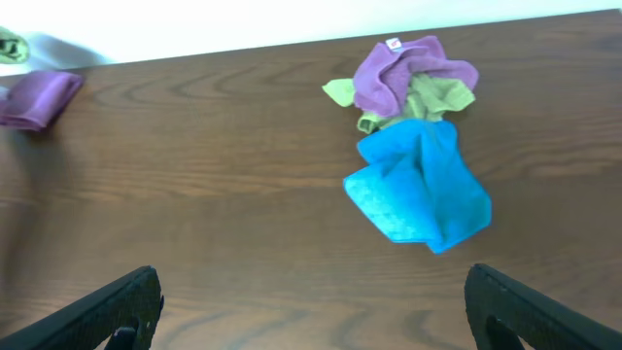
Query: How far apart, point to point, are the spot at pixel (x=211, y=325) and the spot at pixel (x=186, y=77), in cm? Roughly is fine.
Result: roughly 50cm
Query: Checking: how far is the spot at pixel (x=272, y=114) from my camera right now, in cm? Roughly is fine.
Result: Maybe 59cm.
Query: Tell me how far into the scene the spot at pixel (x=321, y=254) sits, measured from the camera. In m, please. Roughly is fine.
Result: It's 0.45m away.
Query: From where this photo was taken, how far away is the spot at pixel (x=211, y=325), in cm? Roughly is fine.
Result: The camera is 42cm from the spot at pixel (x=211, y=325).
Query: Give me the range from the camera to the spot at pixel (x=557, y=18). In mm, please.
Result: 609mm, roughly.
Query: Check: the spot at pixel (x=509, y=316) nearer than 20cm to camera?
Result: Yes.
